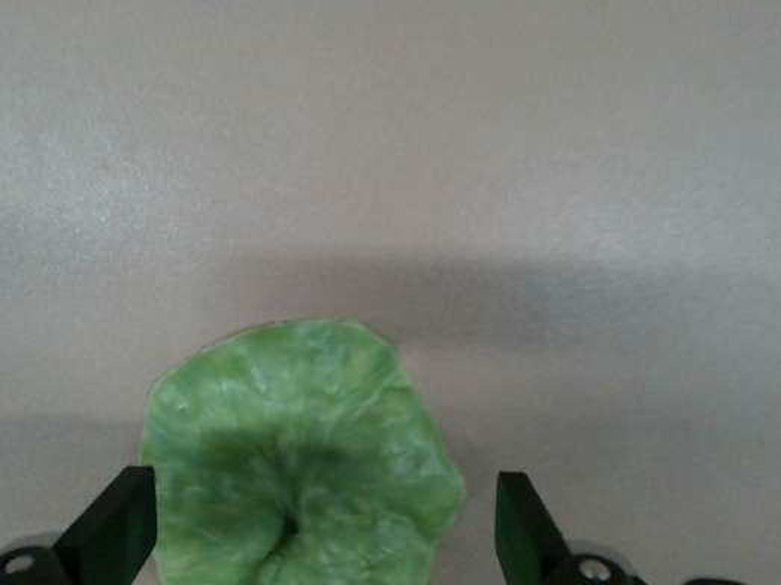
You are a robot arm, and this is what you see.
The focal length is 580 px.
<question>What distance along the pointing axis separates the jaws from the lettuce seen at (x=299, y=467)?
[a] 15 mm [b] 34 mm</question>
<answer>b</answer>
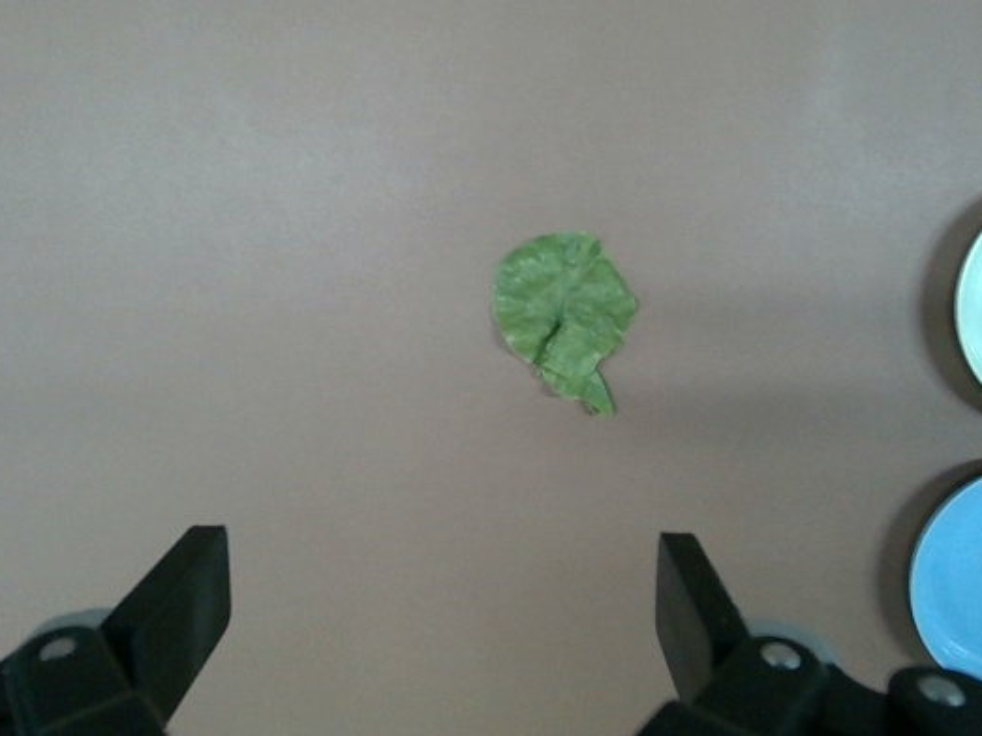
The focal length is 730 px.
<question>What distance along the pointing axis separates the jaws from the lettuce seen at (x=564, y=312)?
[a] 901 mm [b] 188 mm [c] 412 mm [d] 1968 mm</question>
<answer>c</answer>
